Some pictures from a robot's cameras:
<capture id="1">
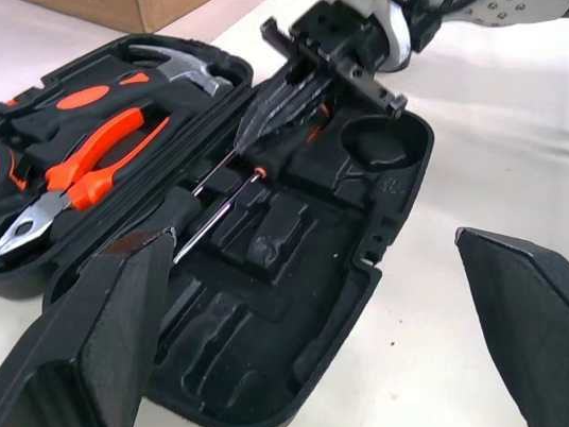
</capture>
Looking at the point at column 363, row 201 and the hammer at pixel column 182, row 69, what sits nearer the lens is the point at column 363, row 201.
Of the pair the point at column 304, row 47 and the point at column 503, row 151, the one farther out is the point at column 503, row 151.
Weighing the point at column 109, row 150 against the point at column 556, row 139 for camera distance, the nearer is the point at column 109, row 150.
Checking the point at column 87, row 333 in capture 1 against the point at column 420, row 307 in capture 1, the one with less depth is the point at column 87, row 333 in capture 1.
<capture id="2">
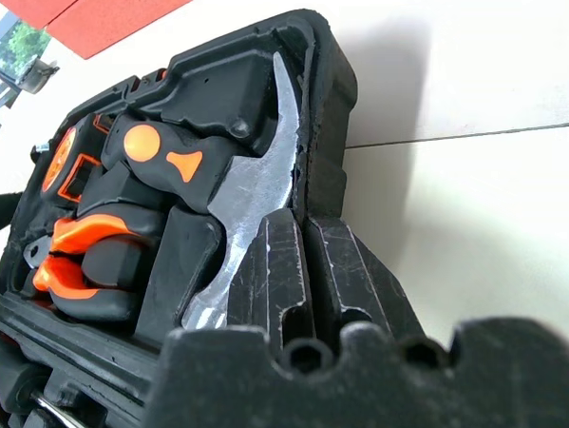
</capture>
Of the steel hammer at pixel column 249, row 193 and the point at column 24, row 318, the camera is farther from the point at column 24, row 318.
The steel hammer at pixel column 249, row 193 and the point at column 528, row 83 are 9.9 cm apart.
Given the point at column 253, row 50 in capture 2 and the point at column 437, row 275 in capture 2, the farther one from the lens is the point at column 253, row 50 in capture 2.
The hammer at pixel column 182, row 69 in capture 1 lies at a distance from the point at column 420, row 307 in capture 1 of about 25.4 cm.
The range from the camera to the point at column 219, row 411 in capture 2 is 4.2 cm.
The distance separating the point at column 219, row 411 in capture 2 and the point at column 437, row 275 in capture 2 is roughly 9.1 cm.
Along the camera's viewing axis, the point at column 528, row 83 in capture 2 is 12.4 cm out.
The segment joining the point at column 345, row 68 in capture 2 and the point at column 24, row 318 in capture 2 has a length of 19.7 cm.
